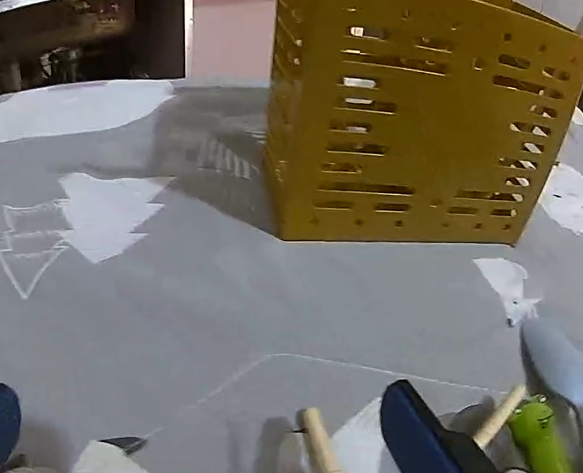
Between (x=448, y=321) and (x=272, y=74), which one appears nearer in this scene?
(x=448, y=321)

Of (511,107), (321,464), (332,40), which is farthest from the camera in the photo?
(511,107)

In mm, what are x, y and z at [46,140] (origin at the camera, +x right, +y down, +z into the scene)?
(-157, -66, 257)

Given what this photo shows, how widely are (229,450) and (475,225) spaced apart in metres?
0.179

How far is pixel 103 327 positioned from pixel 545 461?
7.37 inches

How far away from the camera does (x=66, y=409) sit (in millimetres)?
135

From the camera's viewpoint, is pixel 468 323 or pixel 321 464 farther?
pixel 468 323

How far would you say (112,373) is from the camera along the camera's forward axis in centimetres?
15.1

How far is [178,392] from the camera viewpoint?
0.150 meters

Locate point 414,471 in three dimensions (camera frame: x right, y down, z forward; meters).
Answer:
(0.031, 0.053, 0.091)

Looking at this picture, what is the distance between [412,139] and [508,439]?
0.134 m

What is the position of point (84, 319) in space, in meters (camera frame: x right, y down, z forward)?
(-0.083, 0.033, 0.165)

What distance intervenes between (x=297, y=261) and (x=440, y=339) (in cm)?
7.6

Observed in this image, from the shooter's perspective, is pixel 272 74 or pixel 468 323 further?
pixel 272 74

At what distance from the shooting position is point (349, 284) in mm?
205

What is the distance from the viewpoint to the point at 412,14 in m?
0.156

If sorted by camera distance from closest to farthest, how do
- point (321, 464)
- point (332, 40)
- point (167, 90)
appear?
point (321, 464) → point (332, 40) → point (167, 90)

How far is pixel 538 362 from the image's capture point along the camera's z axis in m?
0.184

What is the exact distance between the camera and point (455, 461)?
0.079 meters

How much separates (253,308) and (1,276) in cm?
11.6

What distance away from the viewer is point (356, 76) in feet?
0.562

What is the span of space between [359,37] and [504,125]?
0.088m

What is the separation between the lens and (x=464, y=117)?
0.190m
